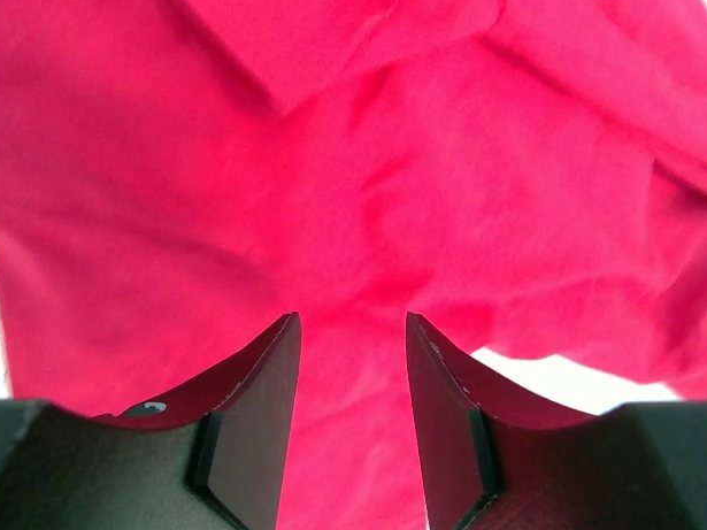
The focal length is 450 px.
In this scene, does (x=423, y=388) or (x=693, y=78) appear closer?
(x=423, y=388)

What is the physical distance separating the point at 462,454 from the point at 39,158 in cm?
16.4

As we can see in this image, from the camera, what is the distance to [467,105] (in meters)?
0.216

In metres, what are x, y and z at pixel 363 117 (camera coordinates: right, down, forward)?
(0.005, -0.064, 0.198)

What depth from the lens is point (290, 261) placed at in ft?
0.633

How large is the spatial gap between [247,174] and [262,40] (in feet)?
0.162

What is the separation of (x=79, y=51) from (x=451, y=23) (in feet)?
0.482

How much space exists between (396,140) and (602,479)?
0.182 meters

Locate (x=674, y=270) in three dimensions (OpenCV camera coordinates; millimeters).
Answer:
(201, 4, 278)

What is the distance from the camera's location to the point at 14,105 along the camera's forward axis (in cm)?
15.1

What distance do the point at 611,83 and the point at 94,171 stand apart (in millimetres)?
243

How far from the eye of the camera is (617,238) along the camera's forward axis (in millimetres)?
252

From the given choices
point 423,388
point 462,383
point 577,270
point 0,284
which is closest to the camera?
point 462,383

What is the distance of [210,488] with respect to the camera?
0.205 ft

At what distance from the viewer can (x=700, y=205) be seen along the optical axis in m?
0.292

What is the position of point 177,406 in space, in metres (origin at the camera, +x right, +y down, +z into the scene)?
(-0.029, 0.023, 0.074)

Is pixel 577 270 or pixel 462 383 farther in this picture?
pixel 577 270

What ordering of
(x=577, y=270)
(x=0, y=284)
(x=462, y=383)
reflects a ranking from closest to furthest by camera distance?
(x=462, y=383)
(x=0, y=284)
(x=577, y=270)

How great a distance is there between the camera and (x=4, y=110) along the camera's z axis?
0.150 metres

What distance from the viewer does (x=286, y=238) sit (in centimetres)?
19.1

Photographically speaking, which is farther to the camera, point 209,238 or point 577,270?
point 577,270

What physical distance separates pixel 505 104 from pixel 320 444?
0.619 feet

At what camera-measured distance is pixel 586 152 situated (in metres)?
0.242
